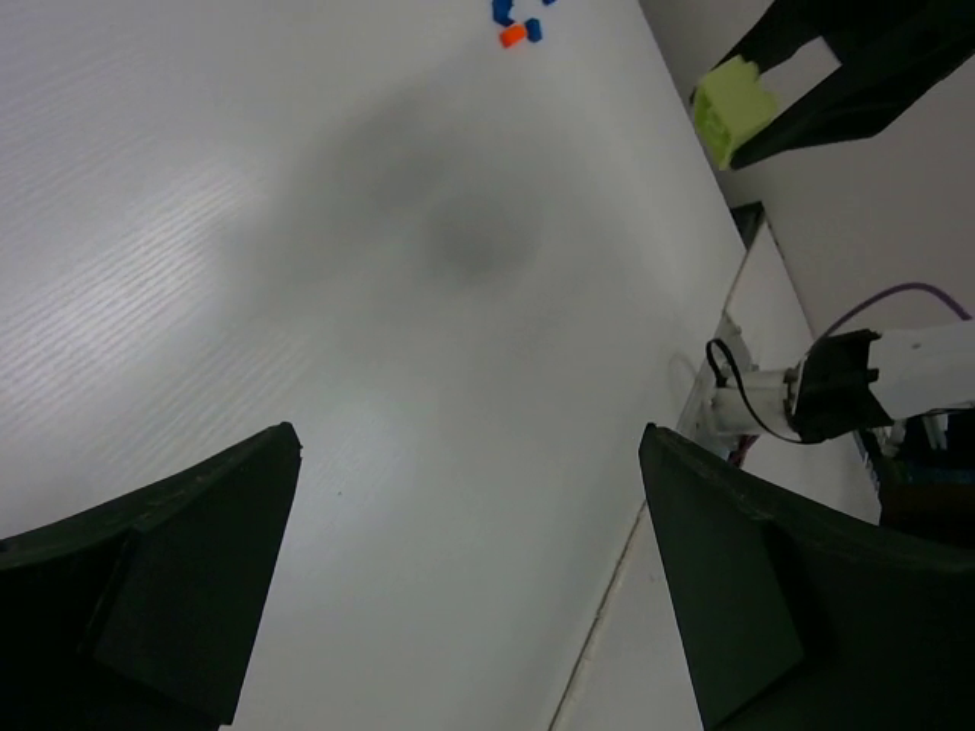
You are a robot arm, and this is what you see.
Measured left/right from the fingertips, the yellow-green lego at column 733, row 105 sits 0.115 m to the right.
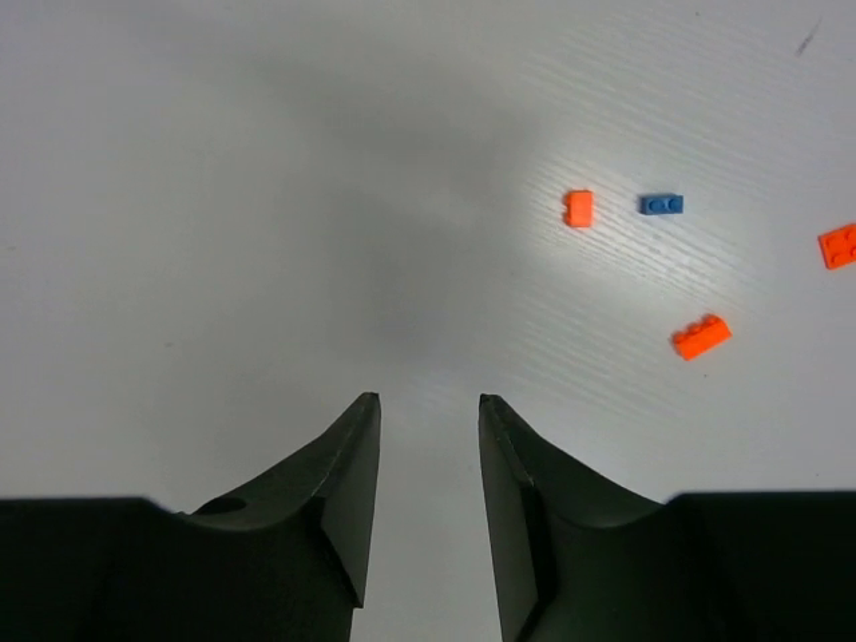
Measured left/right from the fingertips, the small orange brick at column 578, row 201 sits 0.068 m to the right.
